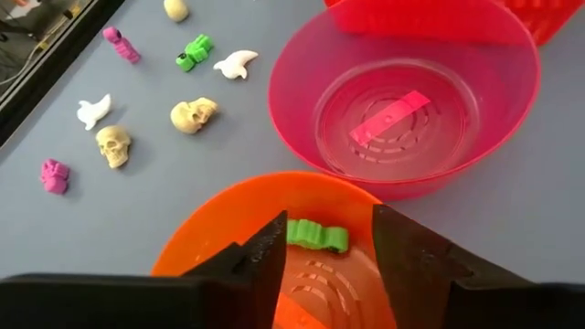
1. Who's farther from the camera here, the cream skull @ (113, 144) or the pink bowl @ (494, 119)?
the cream skull
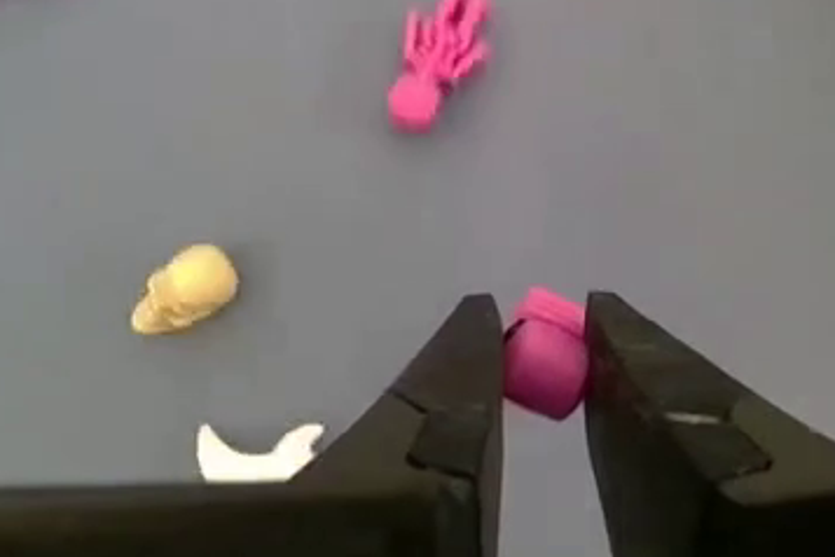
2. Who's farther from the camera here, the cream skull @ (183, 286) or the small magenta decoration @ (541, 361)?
the cream skull
